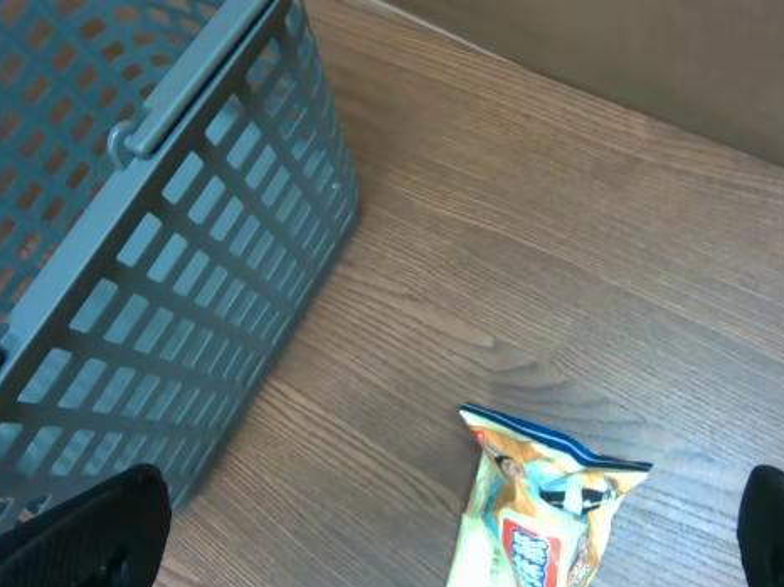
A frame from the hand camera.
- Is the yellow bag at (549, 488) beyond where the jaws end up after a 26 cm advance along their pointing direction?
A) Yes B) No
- B) No
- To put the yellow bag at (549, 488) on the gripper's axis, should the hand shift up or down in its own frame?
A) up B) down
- B) down
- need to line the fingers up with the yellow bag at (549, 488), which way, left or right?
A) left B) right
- B) right
